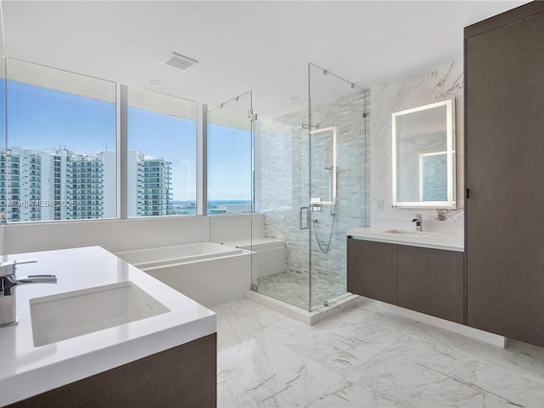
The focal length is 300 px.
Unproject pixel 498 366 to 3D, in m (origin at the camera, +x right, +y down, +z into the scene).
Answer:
(1.58, 1.13, 2.15)

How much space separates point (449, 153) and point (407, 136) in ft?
1.53

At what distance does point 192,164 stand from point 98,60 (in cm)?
173

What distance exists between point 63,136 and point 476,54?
3.91 metres

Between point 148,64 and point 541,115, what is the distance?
3.16 metres

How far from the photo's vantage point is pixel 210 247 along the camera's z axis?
4022 mm

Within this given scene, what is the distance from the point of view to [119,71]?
2985 millimetres

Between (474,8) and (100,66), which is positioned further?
(100,66)

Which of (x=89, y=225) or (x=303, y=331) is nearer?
(x=303, y=331)

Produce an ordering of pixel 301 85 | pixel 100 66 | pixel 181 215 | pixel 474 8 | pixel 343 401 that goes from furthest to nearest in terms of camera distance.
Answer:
pixel 181 215, pixel 301 85, pixel 100 66, pixel 474 8, pixel 343 401

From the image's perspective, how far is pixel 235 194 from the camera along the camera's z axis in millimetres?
3949

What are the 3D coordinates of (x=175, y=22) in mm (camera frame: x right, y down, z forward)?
(-723, -1357, 2195)

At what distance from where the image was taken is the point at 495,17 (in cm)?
217

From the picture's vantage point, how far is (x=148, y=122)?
3845 millimetres

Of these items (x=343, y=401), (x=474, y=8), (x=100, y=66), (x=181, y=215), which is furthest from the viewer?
(x=181, y=215)

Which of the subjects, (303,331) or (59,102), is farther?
(59,102)

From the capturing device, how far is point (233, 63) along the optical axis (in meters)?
2.86

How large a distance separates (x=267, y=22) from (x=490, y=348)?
9.94ft

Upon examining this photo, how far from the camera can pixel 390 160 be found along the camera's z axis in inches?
134

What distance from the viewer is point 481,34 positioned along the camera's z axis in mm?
2236

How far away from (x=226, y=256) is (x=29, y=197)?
6.99 feet

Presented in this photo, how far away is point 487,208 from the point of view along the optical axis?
2.23m

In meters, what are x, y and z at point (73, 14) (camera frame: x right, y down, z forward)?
(-1.42, -1.35, 2.06)
